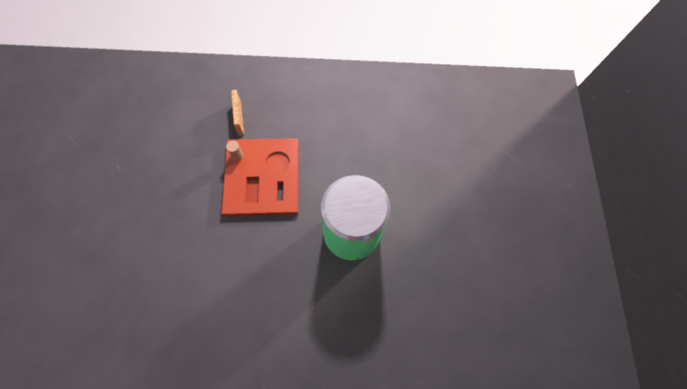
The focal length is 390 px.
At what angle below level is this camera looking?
69°.
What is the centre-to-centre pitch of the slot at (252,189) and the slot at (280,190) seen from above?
1.5 inches.
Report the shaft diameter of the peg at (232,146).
0.6 inches.
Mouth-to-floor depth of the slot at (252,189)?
0.4 inches.
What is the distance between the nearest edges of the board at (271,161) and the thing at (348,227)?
1.5 inches.
